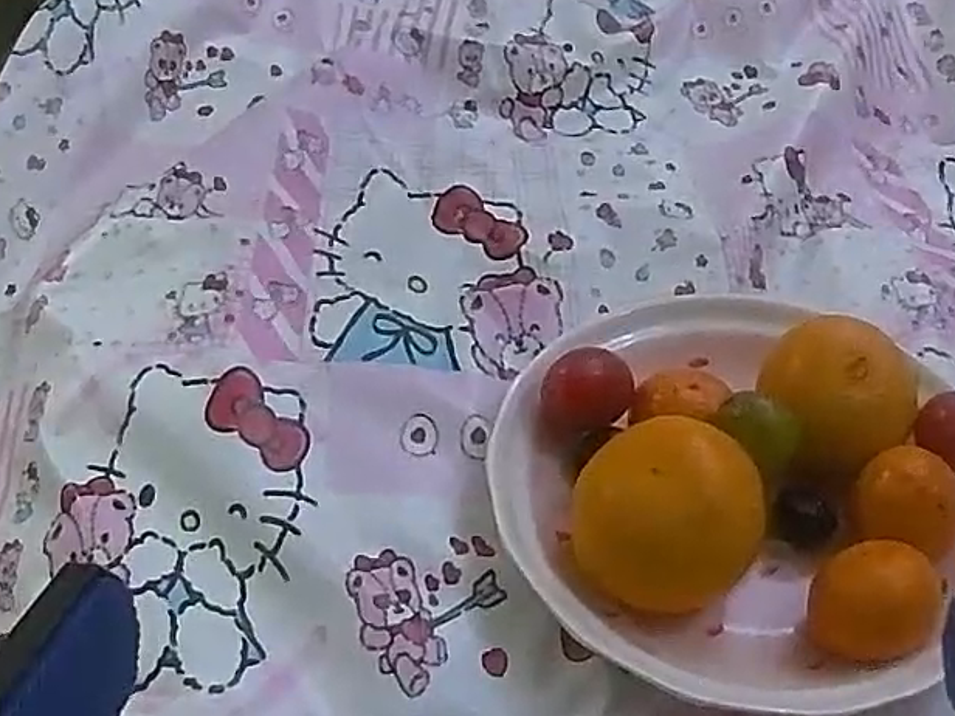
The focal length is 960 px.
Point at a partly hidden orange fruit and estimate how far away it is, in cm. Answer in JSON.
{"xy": [684, 395], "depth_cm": 34.6}
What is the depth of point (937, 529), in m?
0.31
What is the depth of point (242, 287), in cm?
38.5
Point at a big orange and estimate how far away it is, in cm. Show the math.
Location: (668, 515)
Endpoints: (591, 456), (736, 582)
Size in the image = √((736 - 591)² + (582 - 456)²) = 192 px
Actual size ≈ 6.2 cm
Depth = focal length · actual size / size in the image = 960 · 6.2 / 192 = 31.0 cm
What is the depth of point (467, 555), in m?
0.31
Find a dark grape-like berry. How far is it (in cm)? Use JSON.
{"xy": [805, 515], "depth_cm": 32.8}
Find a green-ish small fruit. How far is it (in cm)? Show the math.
Location: (761, 430)
Endpoints: (732, 393), (793, 464)
Size in the image = √((793 - 732)² + (464 - 393)²) = 94 px
Actual size ≈ 3.3 cm
Depth = focal length · actual size / size in the image = 960 · 3.3 / 94 = 33.7 cm
